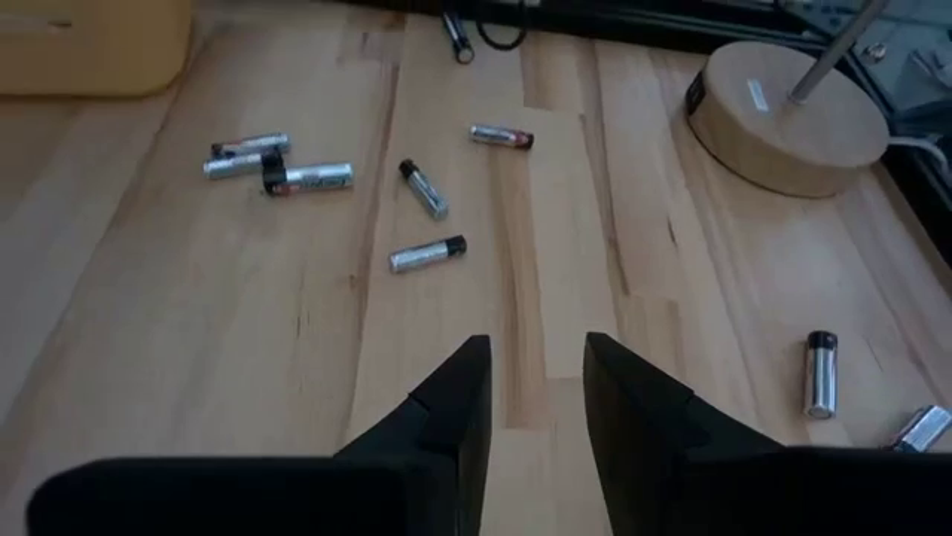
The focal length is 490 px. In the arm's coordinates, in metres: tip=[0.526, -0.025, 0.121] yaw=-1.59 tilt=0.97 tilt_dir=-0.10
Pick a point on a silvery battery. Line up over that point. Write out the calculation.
Silvery battery: pixel (930, 422)
Spot straight below the gripper: (467, 474)
Offset right in the image ≈ 0.240 m
Offset up in the image ≈ 0.032 m
Image right, in the arm's axes = (cos(yaw), sin(yaw)) = (cos(-1.59), sin(-1.59)) = (-0.019, -1.000)
Image up, in the arm's axes = (-sin(yaw), cos(yaw)) = (1.000, -0.019)
Move = offset right × image right + offset up × image up = 0.240 × (-0.019, -1.000) + 0.032 × (1.000, -0.019) = (0.027, -0.241) m
Target = tip + move = (0.526, -0.025) + (0.027, -0.241) = (0.553, -0.266) m
Distance to move = √(0.027² + (-0.241)²) = 0.243 m
Lined up to begin with (within 0.02 m)? 0.243 ≥ 0.02, so no
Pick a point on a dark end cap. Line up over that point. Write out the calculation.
Dark end cap: pixel (821, 340)
Spot straight below the gripper: (467, 474)
Offset right in the image ≈ 0.194 m
Offset up in the image ≈ 0.074 m
Image right, in the arm's axes = (cos(yaw), sin(yaw)) = (cos(-1.59), sin(-1.59)) = (-0.019, -1.000)
Image up, in the arm's axes = (-sin(yaw), cos(yaw)) = (1.000, -0.019)
Move = offset right × image right + offset up × image up = 0.194 × (-0.019, -1.000) + 0.074 × (1.000, -0.019) = (0.070, -0.195) m
Target = tip + move = (0.526, -0.025) + (0.070, -0.195) = (0.596, -0.220) m
Distance to move = √(0.070² + (-0.195)²) = 0.207 m
Lined up to begin with (within 0.02 m)? 0.207 ≥ 0.02, so no
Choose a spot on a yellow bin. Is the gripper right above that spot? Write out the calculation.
Yellow bin: pixel (84, 46)
Spot straight below the gripper: (467, 474)
Offset right in the image ≈ -0.221 m
Offset up in the image ≈ 0.201 m
Image right, in the arm's axes = (cos(yaw), sin(yaw)) = (cos(-1.59), sin(-1.59)) = (-0.019, -1.000)
Image up, in the arm's axes = (-sin(yaw), cos(yaw)) = (1.000, -0.019)
Move = offset right × image right + offset up × image up = -0.221 × (-0.019, -1.000) + 0.201 × (1.000, -0.019) = (0.205, 0.217) m
Target = tip + move = (0.526, -0.025) + (0.205, 0.217) = (0.731, 0.192) m
Distance to move = √(0.205² + 0.217²) = 0.299 m
Lined up (within 0.02 m)? 0.299 ≥ 0.02, so no
